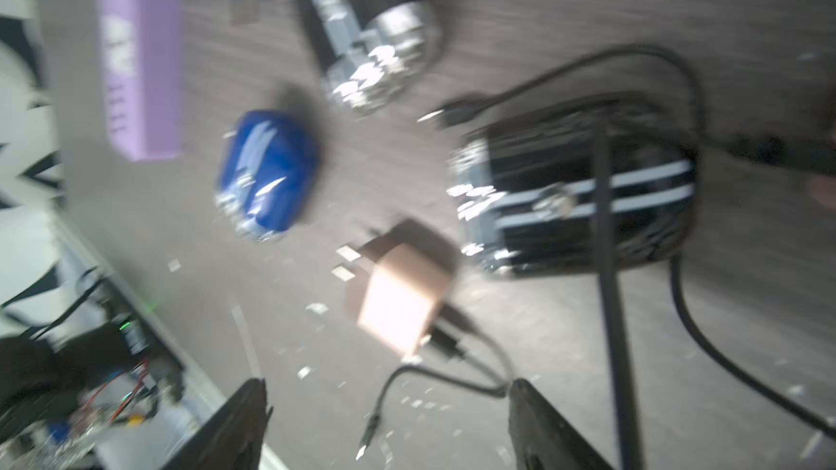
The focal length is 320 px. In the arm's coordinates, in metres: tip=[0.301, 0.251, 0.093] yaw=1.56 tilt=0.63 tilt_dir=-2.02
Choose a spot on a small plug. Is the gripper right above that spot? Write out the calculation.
Small plug: pixel (374, 418)
Spot straight below the gripper: (484, 291)
Gap right in the picture ≈ -0.068 m
Gap up in the picture ≈ -0.104 m
Picture right, in the arm's axes = (cos(yaw), sin(yaw)) = (cos(1.56), sin(1.56)) = (0.011, 1.000)
Picture up, in the arm's axes = (-sin(yaw), cos(yaw)) = (-1.000, 0.011)
Move = gap right · picture right + gap up · picture up = -0.068 · (0.011, 1.000) + (-0.104) · (-1.000, 0.011) = (0.103, -0.069) m
Goal = tip + move = (0.301, 0.251) + (0.103, -0.069) = (0.404, 0.182) m
Length of the move = √(0.103² + (-0.069)²) = 0.124 m
Lined up (within 0.02 m)? 0.124 ≥ 0.02, so no
